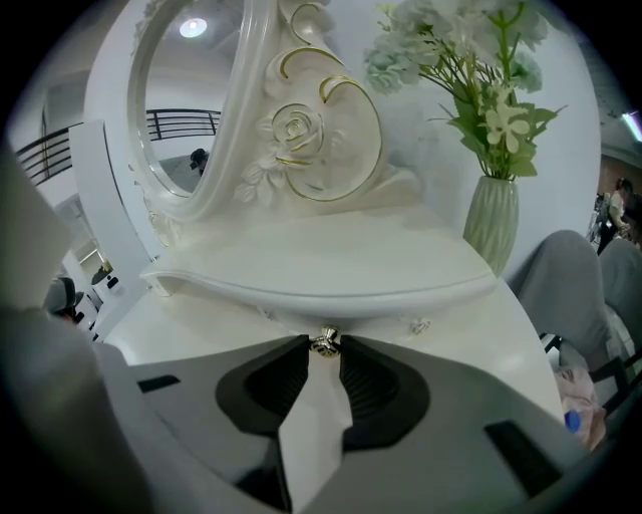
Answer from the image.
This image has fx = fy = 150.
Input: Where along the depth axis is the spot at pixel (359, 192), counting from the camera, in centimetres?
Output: 15.2 centimetres, roughly.
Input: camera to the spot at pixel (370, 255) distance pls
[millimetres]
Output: About 92 millimetres from the camera.
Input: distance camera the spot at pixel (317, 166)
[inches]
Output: The depth is 5.8 inches.
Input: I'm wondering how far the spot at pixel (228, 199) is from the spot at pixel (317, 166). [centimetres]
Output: Around 16.0 centimetres.
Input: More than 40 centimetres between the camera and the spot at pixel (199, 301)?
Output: no
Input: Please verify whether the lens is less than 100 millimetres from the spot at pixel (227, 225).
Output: no
